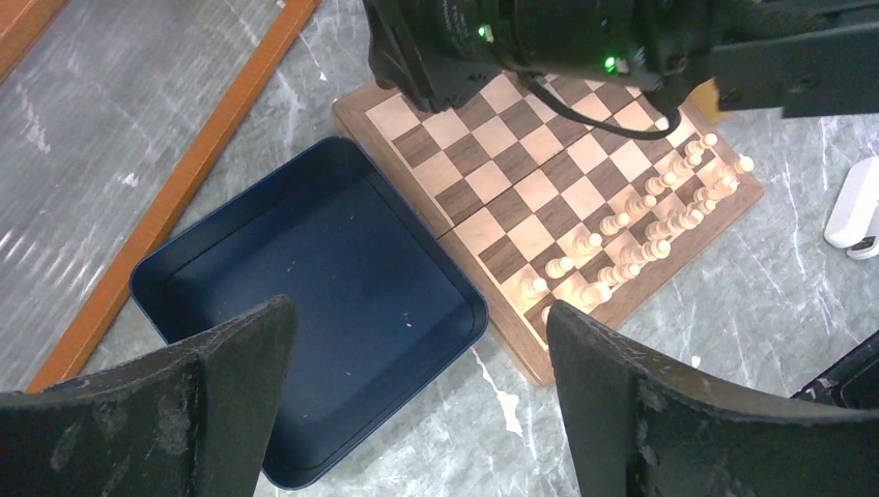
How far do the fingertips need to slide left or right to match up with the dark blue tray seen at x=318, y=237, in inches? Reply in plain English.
The left/right displacement of the dark blue tray seen at x=318, y=237 relative to the tool tip is 4 in to the left.

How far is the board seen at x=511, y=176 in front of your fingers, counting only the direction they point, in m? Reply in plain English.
Only counting the approach direction, the board seen at x=511, y=176 is forward of the fingertip plane by 0.21 m.

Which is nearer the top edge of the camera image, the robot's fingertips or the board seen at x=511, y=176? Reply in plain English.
The board seen at x=511, y=176 is nearer the top of the camera image than the robot's fingertips.

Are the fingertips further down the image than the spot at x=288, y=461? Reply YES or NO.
NO.

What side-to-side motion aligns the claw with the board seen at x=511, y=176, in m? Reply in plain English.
Relative to the jaws, the side-to-side position of the board seen at x=511, y=176 is 0.07 m to the right.

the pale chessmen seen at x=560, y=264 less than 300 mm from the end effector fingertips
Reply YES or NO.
YES.

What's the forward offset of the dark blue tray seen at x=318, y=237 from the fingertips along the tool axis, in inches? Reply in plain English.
Looking down the gripper's axis, the fingertips are behind the dark blue tray seen at x=318, y=237 by 6 in.

